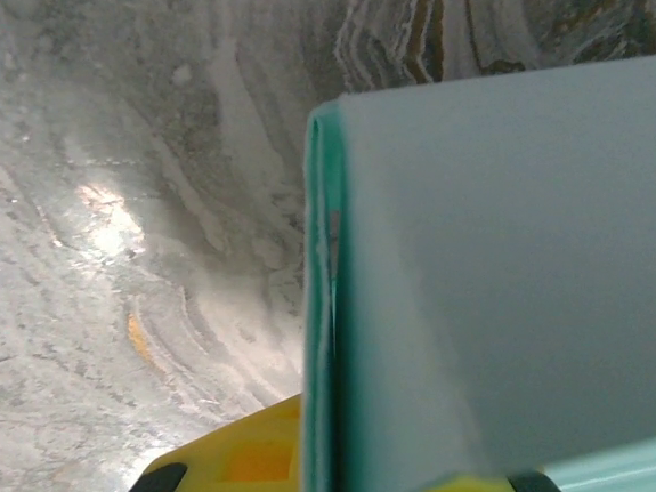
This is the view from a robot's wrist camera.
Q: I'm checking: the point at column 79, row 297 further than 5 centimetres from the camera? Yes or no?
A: yes
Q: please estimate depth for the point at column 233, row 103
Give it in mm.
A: roughly 68 millimetres
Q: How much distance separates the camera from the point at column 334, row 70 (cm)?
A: roughly 7.0 centimetres
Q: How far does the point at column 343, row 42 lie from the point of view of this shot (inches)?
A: roughly 2.7 inches
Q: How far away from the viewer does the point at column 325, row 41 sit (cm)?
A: roughly 6.6 centimetres
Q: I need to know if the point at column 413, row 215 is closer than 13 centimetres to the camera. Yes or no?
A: yes
